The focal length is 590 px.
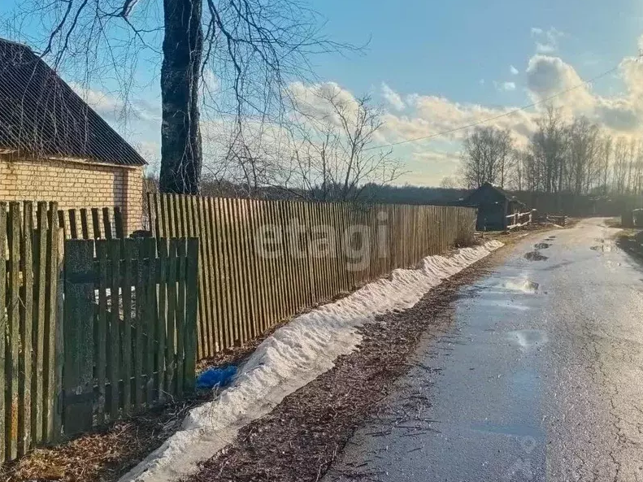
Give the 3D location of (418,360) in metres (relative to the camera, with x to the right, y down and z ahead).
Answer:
(1.18, 1.46, 7.22)

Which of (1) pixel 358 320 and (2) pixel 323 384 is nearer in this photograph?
(2) pixel 323 384

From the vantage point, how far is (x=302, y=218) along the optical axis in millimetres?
9891

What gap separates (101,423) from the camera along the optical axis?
4.61 metres

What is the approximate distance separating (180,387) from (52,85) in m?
4.49

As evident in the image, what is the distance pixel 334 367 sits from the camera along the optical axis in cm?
675

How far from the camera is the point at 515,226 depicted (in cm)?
5146

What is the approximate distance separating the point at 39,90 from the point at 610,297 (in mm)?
11366

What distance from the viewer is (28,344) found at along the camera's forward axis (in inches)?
157

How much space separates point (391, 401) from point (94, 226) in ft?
10.3

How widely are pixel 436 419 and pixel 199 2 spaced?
6436 mm

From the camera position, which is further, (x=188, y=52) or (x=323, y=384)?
(x=188, y=52)

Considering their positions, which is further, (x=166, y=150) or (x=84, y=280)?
(x=166, y=150)

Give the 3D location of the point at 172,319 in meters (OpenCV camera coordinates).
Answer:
(-1.35, 0.71, 5.37)

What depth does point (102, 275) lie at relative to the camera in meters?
4.60

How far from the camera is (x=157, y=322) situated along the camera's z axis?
17.0ft

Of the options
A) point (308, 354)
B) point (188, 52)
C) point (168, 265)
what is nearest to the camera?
point (168, 265)

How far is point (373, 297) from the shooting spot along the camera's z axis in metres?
11.4

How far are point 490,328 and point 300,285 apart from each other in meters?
3.10

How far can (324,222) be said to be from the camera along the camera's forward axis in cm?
1093

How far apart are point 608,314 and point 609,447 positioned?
6645 mm

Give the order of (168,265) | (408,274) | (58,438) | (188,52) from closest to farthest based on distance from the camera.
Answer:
1. (58,438)
2. (168,265)
3. (188,52)
4. (408,274)

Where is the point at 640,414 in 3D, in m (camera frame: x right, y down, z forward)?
(2.82, 1.53, 5.23)
